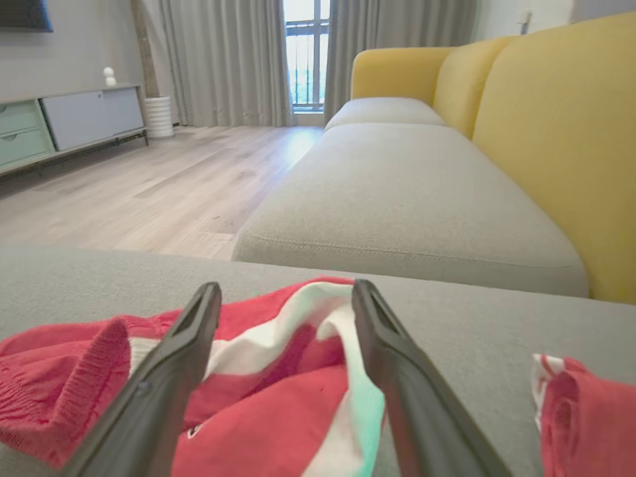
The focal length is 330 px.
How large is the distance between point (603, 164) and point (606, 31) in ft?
1.00

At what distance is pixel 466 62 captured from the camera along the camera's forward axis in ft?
5.29

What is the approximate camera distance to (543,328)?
0.30m

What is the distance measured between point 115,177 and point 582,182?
222.6cm

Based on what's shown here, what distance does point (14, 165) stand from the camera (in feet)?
5.47

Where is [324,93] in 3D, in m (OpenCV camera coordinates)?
(0.060, -1.452, 3.410)

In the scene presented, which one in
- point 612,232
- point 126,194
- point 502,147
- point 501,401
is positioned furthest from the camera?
point 126,194

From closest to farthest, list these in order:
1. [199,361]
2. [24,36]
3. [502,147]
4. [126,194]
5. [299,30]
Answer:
[199,361], [502,147], [126,194], [24,36], [299,30]

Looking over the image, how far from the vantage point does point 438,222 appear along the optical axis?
1.779 feet

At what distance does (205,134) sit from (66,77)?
1190mm

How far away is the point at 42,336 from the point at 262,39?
3726 millimetres

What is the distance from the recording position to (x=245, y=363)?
15.5cm

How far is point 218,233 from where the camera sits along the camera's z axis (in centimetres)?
127.8

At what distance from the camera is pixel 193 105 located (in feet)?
11.88

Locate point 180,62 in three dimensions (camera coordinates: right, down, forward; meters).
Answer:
(-1.464, -1.877, 3.455)

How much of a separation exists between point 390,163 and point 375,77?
1.97m

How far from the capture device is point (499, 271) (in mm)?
484

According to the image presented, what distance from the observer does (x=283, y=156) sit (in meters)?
2.42

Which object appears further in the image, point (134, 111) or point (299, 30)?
point (299, 30)

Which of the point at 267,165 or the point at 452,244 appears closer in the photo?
the point at 452,244

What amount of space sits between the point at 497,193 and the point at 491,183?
6.0 cm

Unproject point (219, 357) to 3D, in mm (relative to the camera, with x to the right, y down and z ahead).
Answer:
(-49, 59, 154)
